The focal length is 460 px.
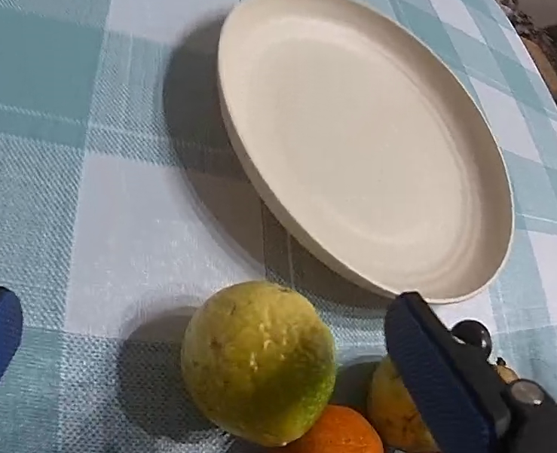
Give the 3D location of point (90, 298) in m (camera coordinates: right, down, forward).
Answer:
(-0.070, 0.029, 0.166)

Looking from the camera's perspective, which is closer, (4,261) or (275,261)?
(4,261)

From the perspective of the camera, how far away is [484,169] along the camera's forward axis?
311 mm

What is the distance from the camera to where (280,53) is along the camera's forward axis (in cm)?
27.1

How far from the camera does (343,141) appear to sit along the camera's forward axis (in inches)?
10.55

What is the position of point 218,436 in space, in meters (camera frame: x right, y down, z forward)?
(-0.021, 0.083, 0.169)

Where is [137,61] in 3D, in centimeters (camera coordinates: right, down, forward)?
(-7.3, -8.6, 22.4)

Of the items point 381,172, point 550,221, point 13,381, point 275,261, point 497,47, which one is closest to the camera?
point 13,381

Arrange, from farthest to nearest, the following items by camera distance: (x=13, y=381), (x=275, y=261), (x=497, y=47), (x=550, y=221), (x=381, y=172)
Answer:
(x=497, y=47) → (x=550, y=221) → (x=381, y=172) → (x=275, y=261) → (x=13, y=381)

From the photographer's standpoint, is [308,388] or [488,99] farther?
[488,99]

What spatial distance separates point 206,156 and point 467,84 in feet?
0.99

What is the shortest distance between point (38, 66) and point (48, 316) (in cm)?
12.2

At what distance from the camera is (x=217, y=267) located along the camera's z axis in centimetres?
19.9

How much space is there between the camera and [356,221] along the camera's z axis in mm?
248

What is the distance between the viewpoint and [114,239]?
18.0 centimetres

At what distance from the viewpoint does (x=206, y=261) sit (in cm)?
19.8

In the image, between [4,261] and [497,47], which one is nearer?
[4,261]

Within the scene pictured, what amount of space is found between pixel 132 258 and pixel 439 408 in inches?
5.26

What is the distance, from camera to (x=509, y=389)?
0.08m

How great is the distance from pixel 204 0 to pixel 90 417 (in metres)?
0.25

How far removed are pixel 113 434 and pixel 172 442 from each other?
0.02m

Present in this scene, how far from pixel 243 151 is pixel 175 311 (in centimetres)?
7.3

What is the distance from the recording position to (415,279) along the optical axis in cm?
24.6
